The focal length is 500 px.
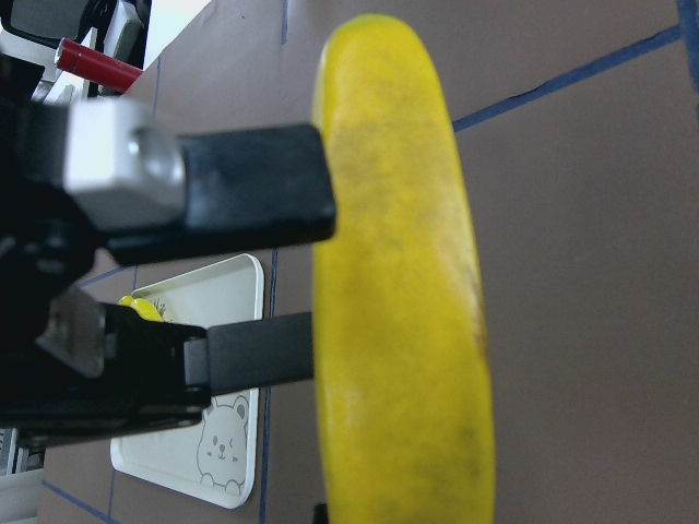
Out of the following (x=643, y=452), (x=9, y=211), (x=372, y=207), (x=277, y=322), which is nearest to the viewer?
(x=9, y=211)

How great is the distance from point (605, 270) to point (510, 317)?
0.066m

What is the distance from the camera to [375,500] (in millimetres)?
94

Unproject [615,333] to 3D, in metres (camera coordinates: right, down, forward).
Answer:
(0.149, 0.041, 0.284)

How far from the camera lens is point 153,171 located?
78 mm

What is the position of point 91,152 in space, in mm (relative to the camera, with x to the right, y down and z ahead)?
(-39, -16, 75)

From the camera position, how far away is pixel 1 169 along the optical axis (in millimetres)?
74

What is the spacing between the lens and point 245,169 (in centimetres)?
8.5

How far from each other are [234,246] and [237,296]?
1.673 ft

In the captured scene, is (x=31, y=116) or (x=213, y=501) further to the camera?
(x=213, y=501)

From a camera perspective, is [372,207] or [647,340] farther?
[647,340]

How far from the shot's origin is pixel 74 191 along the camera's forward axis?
0.244ft

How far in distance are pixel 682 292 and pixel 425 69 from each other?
22.2 centimetres

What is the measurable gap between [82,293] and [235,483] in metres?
0.458

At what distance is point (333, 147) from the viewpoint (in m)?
0.108

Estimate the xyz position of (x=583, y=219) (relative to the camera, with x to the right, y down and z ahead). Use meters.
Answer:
(0.142, -0.025, 0.308)

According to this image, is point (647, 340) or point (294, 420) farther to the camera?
point (294, 420)

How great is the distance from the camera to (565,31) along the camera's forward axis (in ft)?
1.110

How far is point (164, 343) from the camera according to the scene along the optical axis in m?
0.152

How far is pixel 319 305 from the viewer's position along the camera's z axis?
0.342ft

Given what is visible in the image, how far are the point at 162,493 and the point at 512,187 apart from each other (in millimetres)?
570

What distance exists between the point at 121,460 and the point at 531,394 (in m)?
0.648

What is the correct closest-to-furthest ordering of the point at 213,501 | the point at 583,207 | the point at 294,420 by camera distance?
the point at 583,207, the point at 294,420, the point at 213,501
